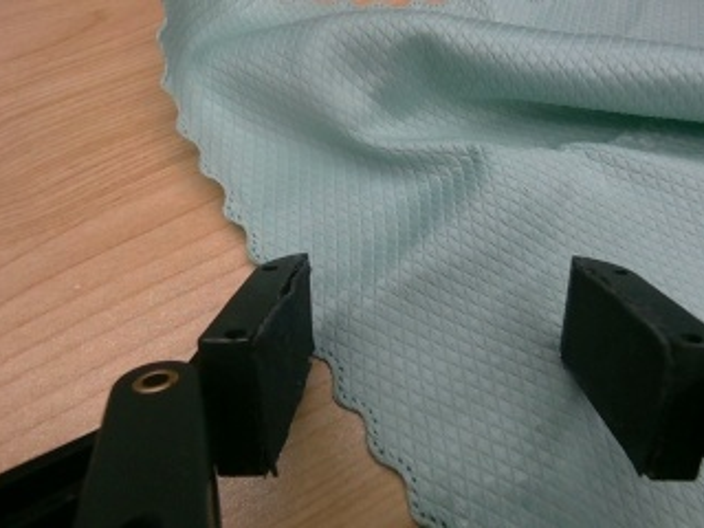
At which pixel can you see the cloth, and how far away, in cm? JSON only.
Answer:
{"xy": [498, 166], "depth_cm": 11.3}

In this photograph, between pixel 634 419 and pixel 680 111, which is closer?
pixel 634 419

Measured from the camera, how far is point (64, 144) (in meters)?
0.148

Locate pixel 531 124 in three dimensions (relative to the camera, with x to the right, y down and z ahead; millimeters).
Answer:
(50, -39, 129)

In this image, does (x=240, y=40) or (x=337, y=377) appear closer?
(x=337, y=377)

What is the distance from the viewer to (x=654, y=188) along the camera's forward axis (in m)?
0.113

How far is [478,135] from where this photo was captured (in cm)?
12.7

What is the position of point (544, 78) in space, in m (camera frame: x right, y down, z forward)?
(0.048, -0.047, 0.115)

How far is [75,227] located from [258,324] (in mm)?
87

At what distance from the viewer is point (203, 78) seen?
0.144 meters

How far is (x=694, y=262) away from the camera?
0.324 feet

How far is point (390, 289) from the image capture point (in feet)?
0.326

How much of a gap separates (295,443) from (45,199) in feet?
0.324

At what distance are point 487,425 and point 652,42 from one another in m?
0.103

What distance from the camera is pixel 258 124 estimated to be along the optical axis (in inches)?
5.36

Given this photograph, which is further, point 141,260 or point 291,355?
point 141,260

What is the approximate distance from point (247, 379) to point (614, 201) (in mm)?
95

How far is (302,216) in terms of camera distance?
11.4 centimetres
